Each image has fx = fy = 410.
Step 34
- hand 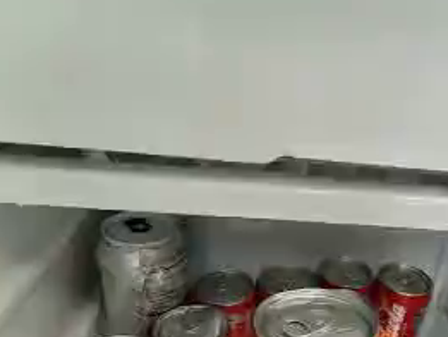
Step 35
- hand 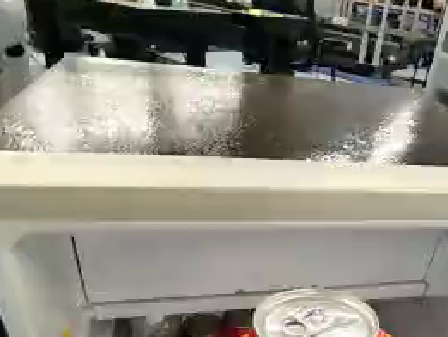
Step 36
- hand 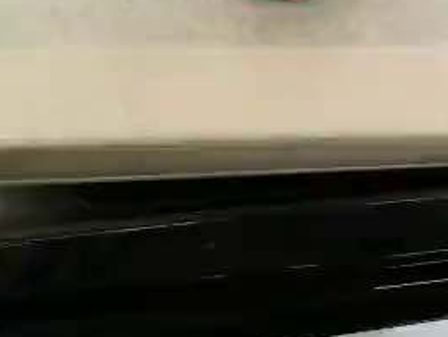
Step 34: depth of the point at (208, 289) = 33.7 cm
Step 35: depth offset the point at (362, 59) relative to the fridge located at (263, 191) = 573.5 cm
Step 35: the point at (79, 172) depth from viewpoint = 26.3 cm
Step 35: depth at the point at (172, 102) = 43.2 cm
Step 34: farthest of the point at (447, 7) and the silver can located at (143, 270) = the silver can located at (143, 270)
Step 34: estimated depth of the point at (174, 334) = 28.2 cm
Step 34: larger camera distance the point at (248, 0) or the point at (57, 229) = the point at (57, 229)
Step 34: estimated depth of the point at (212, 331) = 28.4 cm
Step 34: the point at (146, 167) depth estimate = 17.4 cm
